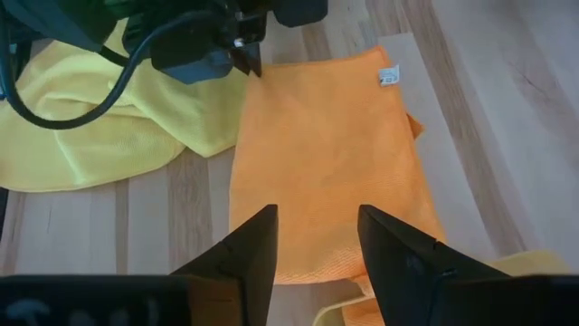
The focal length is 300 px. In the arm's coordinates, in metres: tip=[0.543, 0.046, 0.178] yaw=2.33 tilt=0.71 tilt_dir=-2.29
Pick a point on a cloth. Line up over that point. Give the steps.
Cloth: pixel (327, 159)
Going straight down, the gripper lands at: (317, 246)
Error right in the picture ≈ 0.013 m
Error up in the picture ≈ 0.086 m
Picture right, in the arm's axes = (cos(yaw), sin(yaw)) = (cos(2.33), sin(2.33)) = (-0.688, 0.725)
Picture up, in the arm's axes = (-sin(yaw), cos(yaw)) = (-0.725, -0.688)
Move = error right × picture right + error up × picture up = 0.013 × (-0.688, 0.725) + 0.086 × (-0.725, -0.688) = (-0.071, -0.050) m
Target = tip + move = (0.543, 0.046) + (-0.071, -0.050) = (0.472, -0.004) m
Distance to move = √((-0.071)² + (-0.050)²) = 0.087 m
Lined up before moving (within 0.02 m)? 0.087 ≥ 0.02, so no
